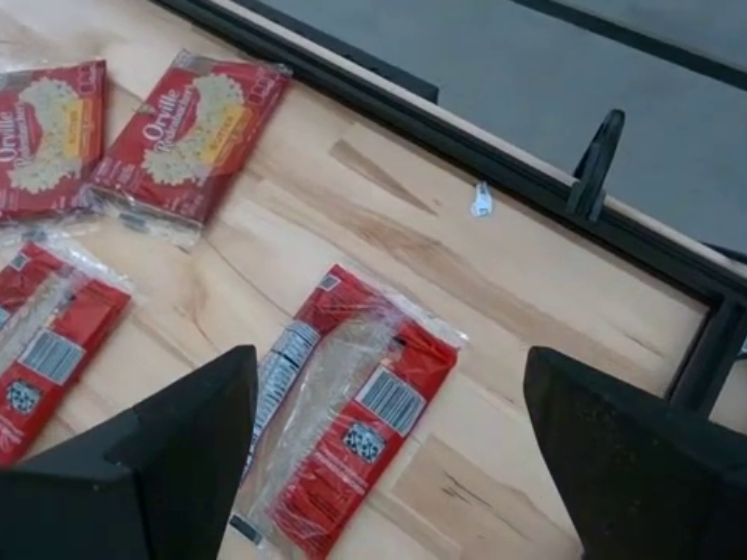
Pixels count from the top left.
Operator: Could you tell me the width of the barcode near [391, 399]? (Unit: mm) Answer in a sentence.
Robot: The real width of the barcode near [391, 399] is roughly 26 millimetres.
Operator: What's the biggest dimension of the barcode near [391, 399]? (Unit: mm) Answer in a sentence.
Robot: At its longest, the barcode near [391, 399] measures roughly 38 millimetres.
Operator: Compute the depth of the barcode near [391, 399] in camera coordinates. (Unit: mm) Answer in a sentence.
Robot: The depth of the barcode near [391, 399] is 315 millimetres.
